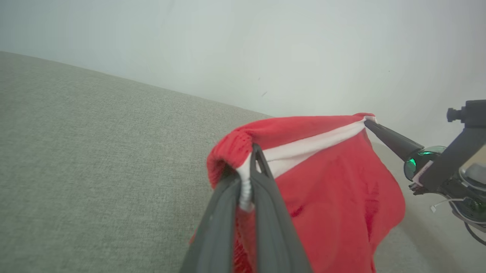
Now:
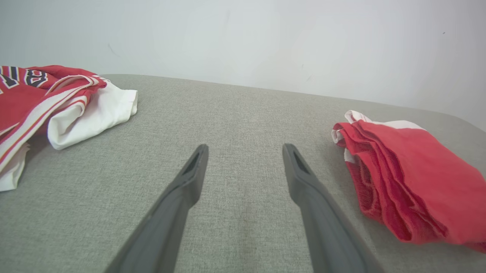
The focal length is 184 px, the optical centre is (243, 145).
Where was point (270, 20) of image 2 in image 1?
[227, 21]
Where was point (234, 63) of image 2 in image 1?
[178, 63]
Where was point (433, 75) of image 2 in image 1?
[373, 110]
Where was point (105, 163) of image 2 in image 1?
out of view
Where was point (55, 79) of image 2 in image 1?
out of view
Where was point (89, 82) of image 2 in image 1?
out of view
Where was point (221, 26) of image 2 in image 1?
[165, 13]
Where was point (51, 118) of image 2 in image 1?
out of view
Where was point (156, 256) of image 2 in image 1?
on the gripper
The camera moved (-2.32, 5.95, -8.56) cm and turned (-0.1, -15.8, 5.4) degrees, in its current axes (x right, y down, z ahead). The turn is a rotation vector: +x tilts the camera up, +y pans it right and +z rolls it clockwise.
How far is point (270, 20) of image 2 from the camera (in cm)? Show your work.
Same point in image 1: (227, 21)
Lens distortion: small
Without the rotation = (227, 21) rotated by (0.1, 15.8, -5.4) degrees = (266, 20)
Shift in x = 266 - 270 = -4 px, too small to triangulate
Depth ≈ 50.0 cm
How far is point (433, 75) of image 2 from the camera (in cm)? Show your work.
Same point in image 1: (373, 110)
Lens distortion: too large to triangulate
Depth ≈ 60.7 cm
